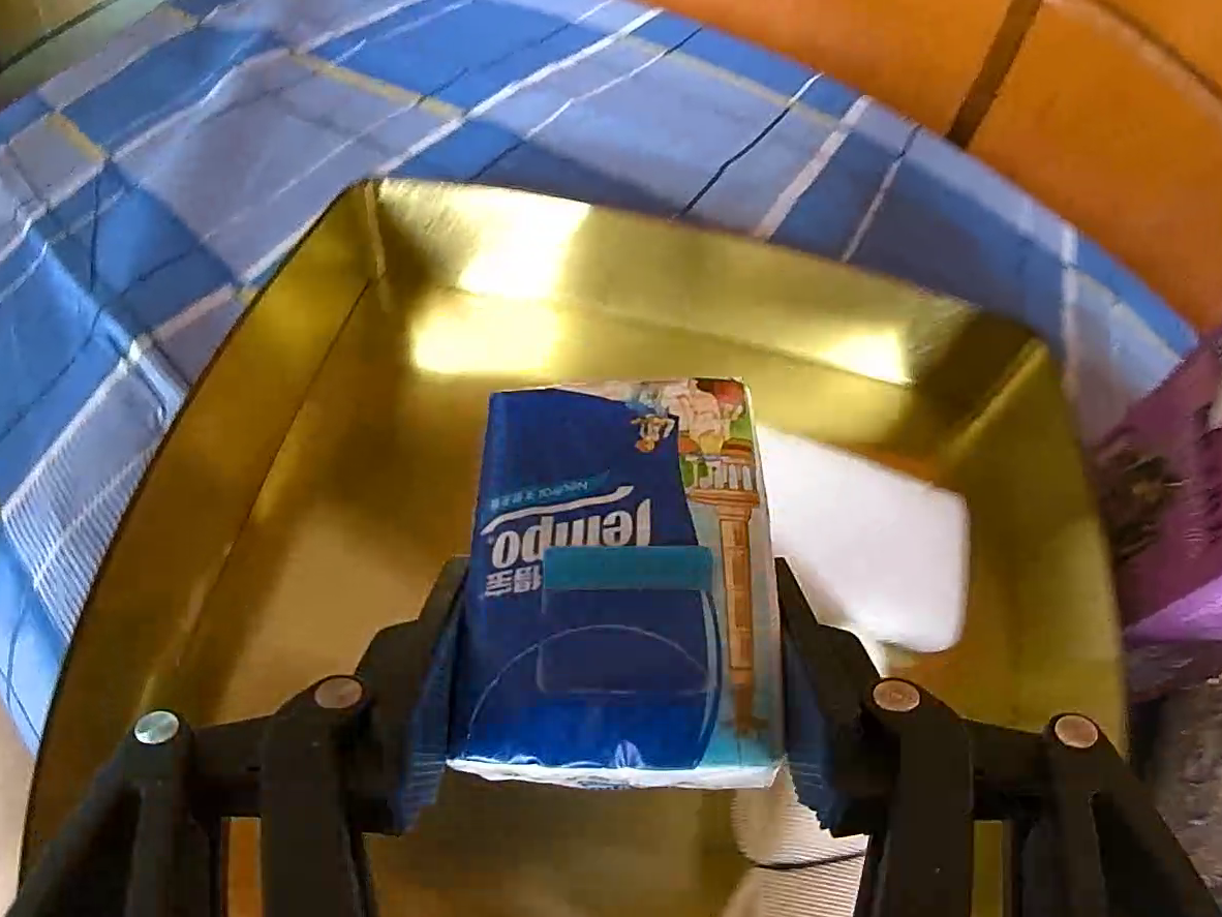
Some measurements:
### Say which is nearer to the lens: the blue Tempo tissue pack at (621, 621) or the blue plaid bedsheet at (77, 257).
The blue Tempo tissue pack

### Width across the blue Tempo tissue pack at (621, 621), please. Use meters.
Around 0.05 m

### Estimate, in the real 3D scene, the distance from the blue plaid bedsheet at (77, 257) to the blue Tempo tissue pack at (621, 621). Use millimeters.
Around 327 mm

